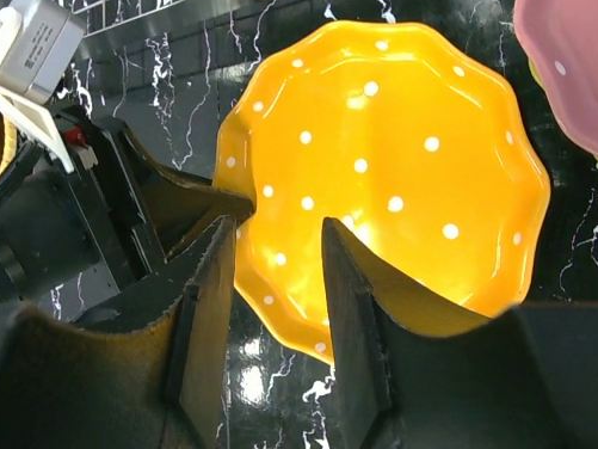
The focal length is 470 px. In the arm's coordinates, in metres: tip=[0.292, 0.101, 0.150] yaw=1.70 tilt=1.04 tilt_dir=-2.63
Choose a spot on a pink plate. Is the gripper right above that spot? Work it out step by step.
Pink plate: at (586, 10)
Going straight down, the gripper lands at: (406, 213)
Offset right in the picture ≈ 0.088 m
Offset up in the picture ≈ 0.087 m
Picture right, in the arm's axes = (cos(yaw), sin(yaw)) = (cos(1.70), sin(1.70)) = (-0.129, 0.992)
Picture up, in the arm's axes = (-sin(yaw), cos(yaw)) = (-0.992, -0.129)
Move = offset right · picture right + offset up · picture up = 0.088 · (-0.129, 0.992) + 0.087 · (-0.992, -0.129) = (-0.098, 0.076) m
Target = tip + move = (0.292, 0.101) + (-0.098, 0.076) = (0.194, 0.177) m
Distance to move = √((-0.098)² + 0.076²) = 0.124 m
Lined up (within 0.02 m)? 0.124 ≥ 0.02, so no
